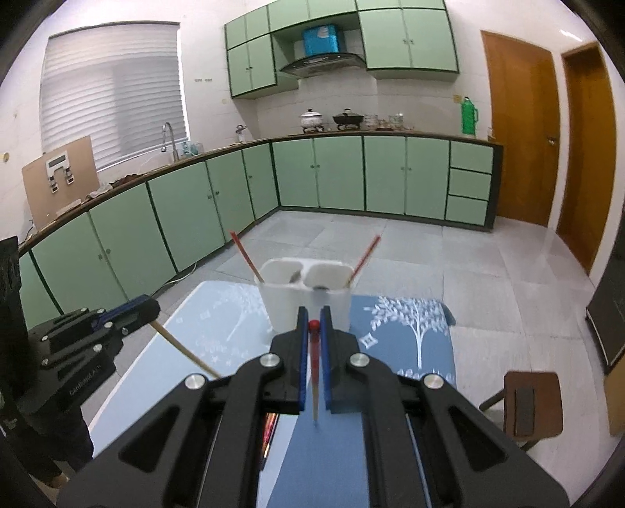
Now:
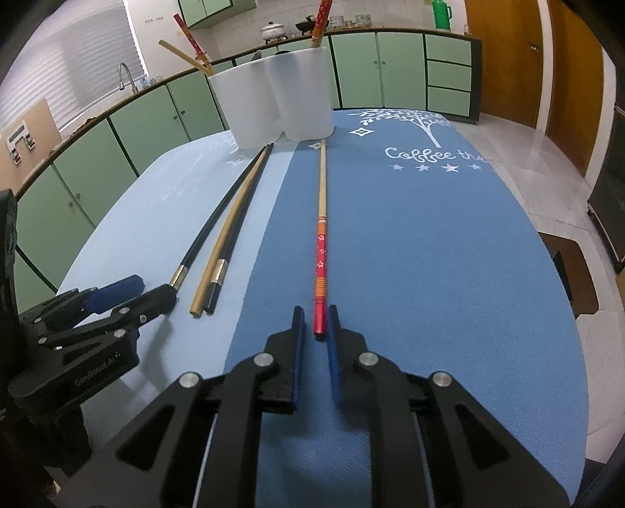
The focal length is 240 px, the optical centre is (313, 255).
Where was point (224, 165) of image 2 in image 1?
[262, 347]
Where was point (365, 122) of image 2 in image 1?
[374, 325]
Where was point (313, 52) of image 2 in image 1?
[341, 293]
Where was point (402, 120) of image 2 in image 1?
[404, 324]
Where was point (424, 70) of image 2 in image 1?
[446, 179]
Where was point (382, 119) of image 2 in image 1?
[388, 321]
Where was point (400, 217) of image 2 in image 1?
hidden
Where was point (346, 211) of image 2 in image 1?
[340, 428]
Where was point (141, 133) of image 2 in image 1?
[176, 206]
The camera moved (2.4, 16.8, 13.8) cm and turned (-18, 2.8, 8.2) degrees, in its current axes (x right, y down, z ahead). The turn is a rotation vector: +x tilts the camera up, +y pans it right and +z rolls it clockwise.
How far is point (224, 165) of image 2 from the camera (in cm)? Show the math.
Same point in image 1: (262, 347)
Lens distortion: too large to triangulate
Estimated depth ≈ 28.9 cm
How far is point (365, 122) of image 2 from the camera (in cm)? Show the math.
Same point in image 1: (374, 325)
Lens distortion: too large to triangulate
Estimated depth ≈ 30.2 cm
